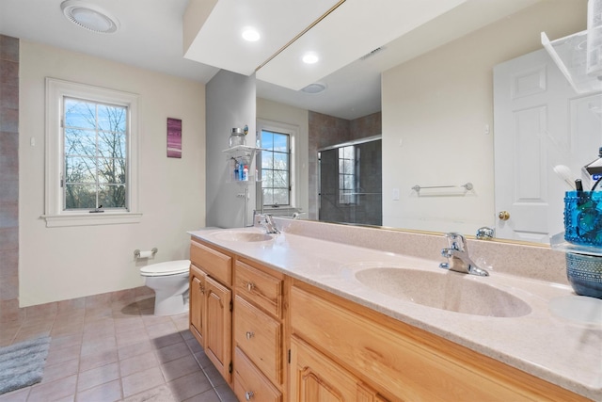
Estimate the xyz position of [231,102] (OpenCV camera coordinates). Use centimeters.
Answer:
(-67, -96, 258)

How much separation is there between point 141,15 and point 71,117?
1.29 meters

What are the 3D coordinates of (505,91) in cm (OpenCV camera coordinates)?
(69, -37, 90)

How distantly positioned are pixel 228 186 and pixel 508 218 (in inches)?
91.0

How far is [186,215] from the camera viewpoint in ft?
10.2

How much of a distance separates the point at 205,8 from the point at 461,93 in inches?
62.3

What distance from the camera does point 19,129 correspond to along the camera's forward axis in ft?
7.41

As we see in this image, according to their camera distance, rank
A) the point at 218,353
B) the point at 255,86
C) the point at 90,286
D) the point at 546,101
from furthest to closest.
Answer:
1. the point at 90,286
2. the point at 255,86
3. the point at 218,353
4. the point at 546,101

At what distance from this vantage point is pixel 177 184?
9.95 feet

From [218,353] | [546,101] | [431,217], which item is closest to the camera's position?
[546,101]

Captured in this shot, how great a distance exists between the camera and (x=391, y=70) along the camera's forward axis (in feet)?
4.10

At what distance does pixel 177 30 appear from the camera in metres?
2.21

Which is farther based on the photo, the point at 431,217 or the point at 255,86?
the point at 255,86

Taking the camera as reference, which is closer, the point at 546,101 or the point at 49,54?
the point at 546,101

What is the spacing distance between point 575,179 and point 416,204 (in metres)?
0.49

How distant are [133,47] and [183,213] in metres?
1.68

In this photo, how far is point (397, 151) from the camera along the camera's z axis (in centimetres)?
123

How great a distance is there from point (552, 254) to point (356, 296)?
614 mm

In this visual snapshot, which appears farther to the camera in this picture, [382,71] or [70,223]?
[70,223]

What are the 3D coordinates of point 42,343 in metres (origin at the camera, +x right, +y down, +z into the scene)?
(-1.86, 1.02, 1.92)

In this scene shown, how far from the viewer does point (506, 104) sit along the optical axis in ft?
2.93

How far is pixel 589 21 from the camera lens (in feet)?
2.27

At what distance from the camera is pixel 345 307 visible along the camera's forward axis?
727mm
